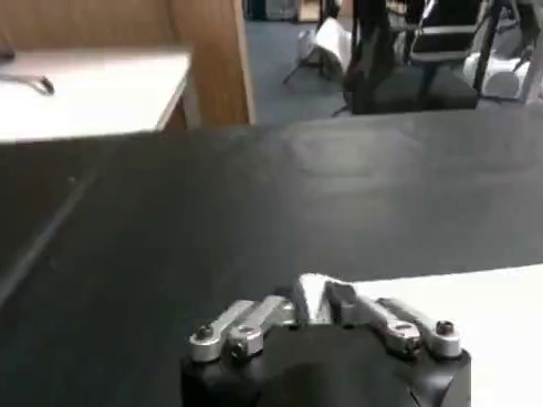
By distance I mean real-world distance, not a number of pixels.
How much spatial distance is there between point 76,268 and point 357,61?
1646 mm

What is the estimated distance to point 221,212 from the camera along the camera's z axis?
339 mm

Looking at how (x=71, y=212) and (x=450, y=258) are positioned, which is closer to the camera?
(x=450, y=258)

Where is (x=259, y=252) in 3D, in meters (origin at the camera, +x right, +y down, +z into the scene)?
(-0.009, 0.039, 0.293)

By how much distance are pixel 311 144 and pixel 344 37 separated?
3.178 meters

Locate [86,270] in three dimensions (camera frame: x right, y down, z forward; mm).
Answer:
(-143, 52, 292)

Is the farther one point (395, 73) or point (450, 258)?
point (395, 73)

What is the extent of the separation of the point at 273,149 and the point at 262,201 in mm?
105

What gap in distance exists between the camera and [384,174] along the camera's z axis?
370 mm

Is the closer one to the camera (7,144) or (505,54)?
(7,144)

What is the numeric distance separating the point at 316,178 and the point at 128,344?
0.740 feet

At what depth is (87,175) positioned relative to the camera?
41.6 cm

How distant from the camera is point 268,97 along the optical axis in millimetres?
3141

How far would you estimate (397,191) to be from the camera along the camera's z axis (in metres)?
0.343

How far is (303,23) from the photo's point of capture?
5.446m

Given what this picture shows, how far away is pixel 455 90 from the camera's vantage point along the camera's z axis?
1.480m

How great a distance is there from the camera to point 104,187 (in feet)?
1.285
